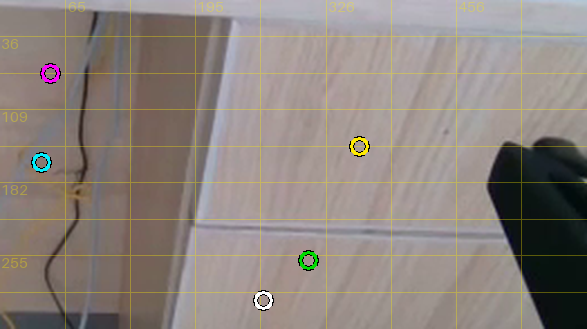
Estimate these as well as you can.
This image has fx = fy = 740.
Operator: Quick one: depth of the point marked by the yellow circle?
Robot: 38.8 centimeters from the camera.
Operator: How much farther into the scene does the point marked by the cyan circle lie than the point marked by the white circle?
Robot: The point marked by the cyan circle is farther by 48.7 centimeters.
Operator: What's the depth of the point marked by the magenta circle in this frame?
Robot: Its depth is about 85.8 centimeters.
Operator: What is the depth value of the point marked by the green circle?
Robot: About 45.0 centimeters from the camera.
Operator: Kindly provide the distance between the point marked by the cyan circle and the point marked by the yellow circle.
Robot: It comes to 67.8 centimeters.
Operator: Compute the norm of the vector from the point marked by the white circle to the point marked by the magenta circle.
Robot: About 51.6 centimeters apart.
